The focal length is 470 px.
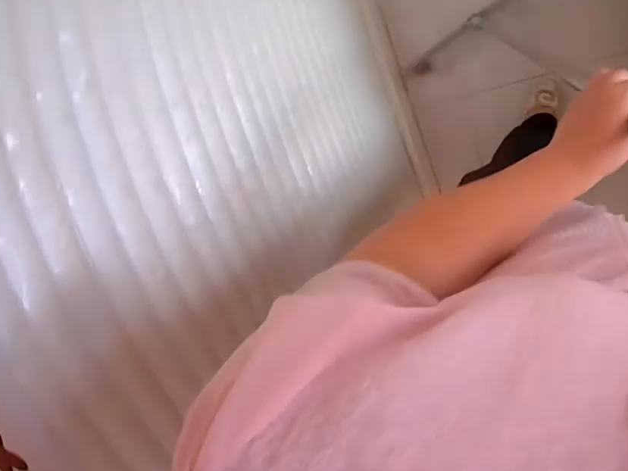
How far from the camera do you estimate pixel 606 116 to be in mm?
339

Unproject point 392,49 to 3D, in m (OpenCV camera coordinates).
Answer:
(0.199, -0.500, 1.173)

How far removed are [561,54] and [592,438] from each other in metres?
1.140

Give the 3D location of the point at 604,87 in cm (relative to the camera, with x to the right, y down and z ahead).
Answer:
(26.1, -13.4, 34.8)

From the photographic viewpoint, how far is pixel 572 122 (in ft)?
1.158

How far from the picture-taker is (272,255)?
0.595 metres

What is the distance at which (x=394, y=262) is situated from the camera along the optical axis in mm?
391

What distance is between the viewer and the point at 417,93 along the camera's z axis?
3.973ft

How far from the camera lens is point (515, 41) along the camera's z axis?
104.3 cm

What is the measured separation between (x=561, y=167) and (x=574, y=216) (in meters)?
0.046

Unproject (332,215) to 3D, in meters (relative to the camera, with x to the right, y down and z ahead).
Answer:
(0.031, -0.033, 0.755)

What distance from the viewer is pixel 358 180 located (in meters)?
0.868

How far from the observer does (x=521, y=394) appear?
0.538ft

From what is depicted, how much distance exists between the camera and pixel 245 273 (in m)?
0.539
